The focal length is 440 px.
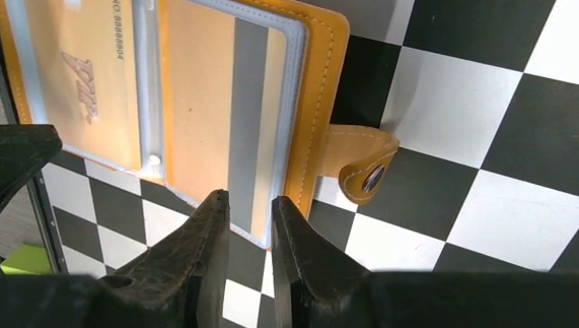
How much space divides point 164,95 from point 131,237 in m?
0.113

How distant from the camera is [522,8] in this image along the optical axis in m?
0.124

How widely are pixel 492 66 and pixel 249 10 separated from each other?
0.245ft

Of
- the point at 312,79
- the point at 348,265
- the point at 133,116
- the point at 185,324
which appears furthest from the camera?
the point at 133,116

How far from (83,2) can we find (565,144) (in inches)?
6.77

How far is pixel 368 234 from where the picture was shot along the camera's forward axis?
0.185 m

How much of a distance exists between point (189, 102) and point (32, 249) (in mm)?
254

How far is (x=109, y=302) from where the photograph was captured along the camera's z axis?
4.0 cm

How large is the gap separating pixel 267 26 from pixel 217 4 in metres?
0.019

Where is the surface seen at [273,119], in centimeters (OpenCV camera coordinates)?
(-0.6, -1.5, 14.5)

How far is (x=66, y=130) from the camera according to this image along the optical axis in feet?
0.660

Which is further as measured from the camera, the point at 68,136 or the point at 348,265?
the point at 68,136

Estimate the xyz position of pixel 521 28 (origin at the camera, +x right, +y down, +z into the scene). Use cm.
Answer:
(6.5, -3.8, 12.7)

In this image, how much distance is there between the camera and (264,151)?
6.06 inches

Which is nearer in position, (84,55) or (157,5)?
(157,5)

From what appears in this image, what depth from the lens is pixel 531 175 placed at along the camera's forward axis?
0.149m

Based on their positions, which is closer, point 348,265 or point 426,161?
point 348,265

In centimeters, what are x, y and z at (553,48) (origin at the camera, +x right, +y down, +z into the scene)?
(7.4, -3.2, 12.7)

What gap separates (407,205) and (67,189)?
189mm

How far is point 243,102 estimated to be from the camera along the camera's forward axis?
0.487 feet

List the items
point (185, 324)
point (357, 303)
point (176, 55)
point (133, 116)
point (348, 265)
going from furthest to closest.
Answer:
point (133, 116) > point (176, 55) > point (348, 265) > point (185, 324) > point (357, 303)

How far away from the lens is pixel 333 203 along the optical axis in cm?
18.3

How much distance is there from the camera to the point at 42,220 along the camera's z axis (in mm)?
273
